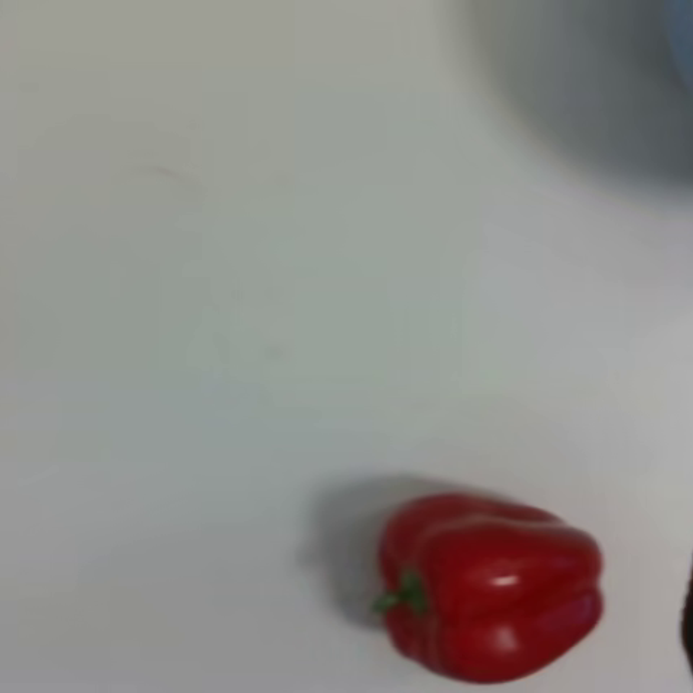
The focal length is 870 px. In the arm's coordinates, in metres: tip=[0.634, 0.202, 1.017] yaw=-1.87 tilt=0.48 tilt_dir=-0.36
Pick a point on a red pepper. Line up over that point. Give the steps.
Red pepper: at (491, 581)
Where the gripper would land: (291, 468)
Error right in the image ≈ 0.073 m
Error up in the image ≈ -0.038 m
Image right, in the arm's axes = (cos(yaw), sin(yaw)) = (cos(-1.87), sin(-1.87)) = (-0.295, -0.956)
Image up, in the arm's axes = (-sin(yaw), cos(yaw)) = (0.956, -0.295)
Move = error right × image right + error up × image up = 0.073 × (-0.295, -0.956) + (-0.038) × (0.956, -0.295) = (-0.058, -0.059) m
Target = tip + move = (0.634, 0.202) + (-0.058, -0.059) = (0.576, 0.143) m
Distance to move = √((-0.058)² + (-0.059)²) = 0.083 m
Already lined up (within 0.02 m)? 0.083 ≥ 0.02, so no
